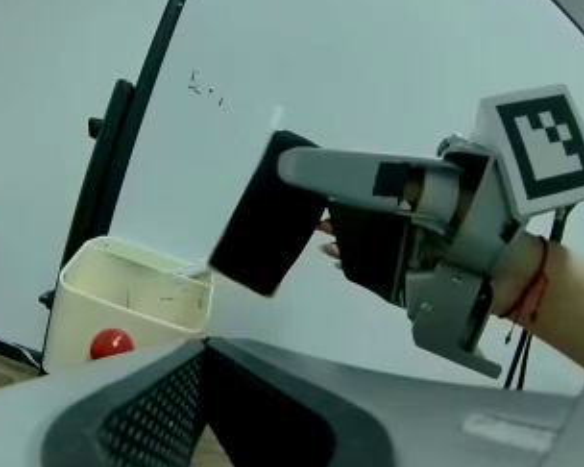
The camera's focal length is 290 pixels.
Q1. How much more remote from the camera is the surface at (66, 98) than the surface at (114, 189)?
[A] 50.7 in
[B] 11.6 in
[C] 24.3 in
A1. C

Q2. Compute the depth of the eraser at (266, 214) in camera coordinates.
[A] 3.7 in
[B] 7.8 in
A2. B

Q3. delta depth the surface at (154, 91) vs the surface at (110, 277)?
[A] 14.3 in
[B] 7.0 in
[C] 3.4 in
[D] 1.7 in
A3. D

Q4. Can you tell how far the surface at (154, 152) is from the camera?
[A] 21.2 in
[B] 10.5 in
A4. B

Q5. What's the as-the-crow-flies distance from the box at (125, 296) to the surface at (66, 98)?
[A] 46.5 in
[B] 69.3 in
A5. A

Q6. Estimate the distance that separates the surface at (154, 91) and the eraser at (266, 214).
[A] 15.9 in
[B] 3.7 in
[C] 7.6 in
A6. C

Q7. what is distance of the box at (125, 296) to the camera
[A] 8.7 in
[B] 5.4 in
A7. A

